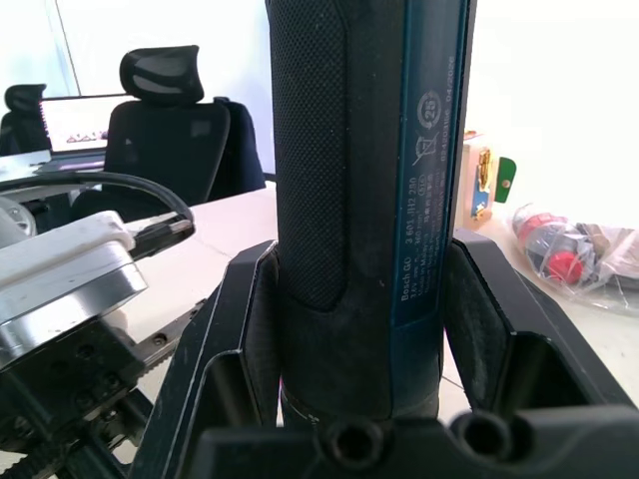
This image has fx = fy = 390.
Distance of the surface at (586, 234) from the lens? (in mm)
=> 436 mm
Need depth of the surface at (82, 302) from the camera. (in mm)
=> 98 mm
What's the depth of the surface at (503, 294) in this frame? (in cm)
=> 6.4 cm
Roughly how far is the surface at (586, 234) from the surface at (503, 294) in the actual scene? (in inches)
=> 18.0 in
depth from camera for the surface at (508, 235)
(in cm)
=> 48.4 cm
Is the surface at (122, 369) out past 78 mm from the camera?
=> yes
